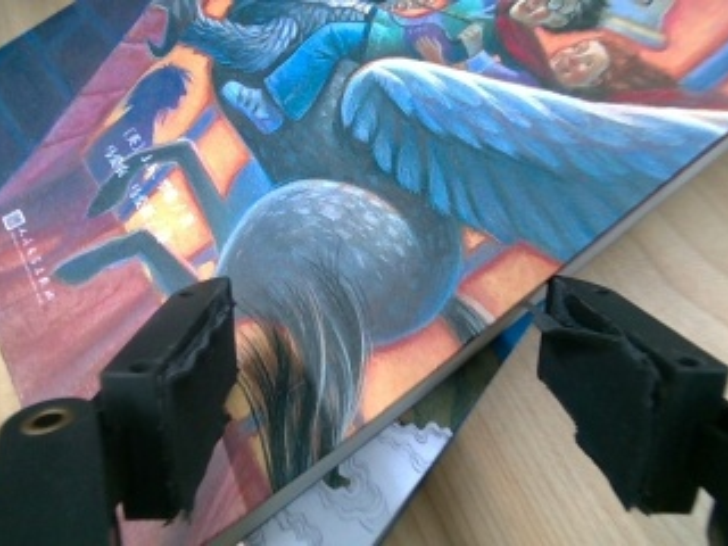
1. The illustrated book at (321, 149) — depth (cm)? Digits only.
14.4
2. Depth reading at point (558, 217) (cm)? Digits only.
11.7
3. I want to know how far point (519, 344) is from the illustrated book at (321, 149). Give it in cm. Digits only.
8.2
